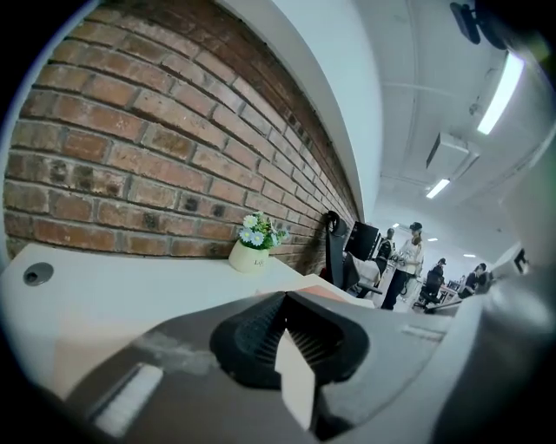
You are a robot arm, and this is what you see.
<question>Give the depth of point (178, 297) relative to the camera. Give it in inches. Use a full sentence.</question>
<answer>In this image, the depth of point (178, 297) is roughly 7.3 in.</answer>
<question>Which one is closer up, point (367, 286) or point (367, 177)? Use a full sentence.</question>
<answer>Weighing point (367, 286) against point (367, 177) for camera distance, the nearer is point (367, 286).</answer>
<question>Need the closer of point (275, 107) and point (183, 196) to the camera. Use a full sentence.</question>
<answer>Of point (275, 107) and point (183, 196), the one in front from the camera's view is point (183, 196).</answer>
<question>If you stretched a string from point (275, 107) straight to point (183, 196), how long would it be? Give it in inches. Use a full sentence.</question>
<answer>The distance separating point (275, 107) and point (183, 196) is roughly 15.8 in.</answer>
